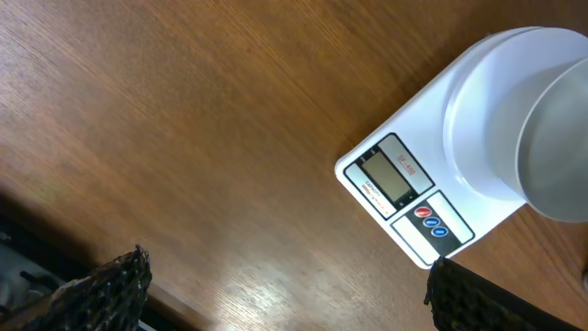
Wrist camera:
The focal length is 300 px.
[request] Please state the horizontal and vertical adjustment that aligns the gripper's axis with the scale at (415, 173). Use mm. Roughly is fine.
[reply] right by 108 and down by 50
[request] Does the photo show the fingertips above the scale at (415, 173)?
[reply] no
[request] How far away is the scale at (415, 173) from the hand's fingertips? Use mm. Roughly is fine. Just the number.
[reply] 203
